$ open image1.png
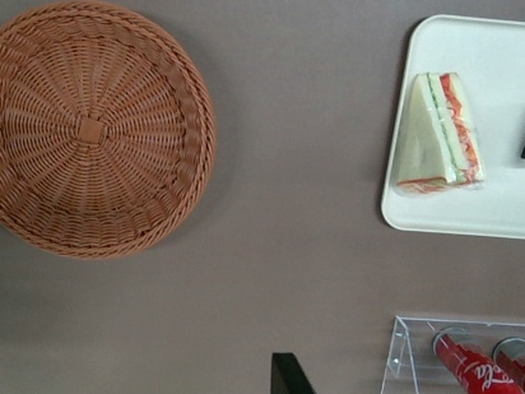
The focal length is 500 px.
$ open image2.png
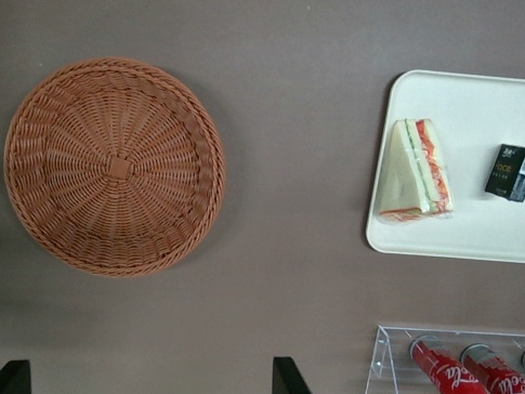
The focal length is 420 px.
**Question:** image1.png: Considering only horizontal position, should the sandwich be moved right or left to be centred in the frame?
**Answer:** Left

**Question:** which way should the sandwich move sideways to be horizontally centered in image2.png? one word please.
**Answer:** Left

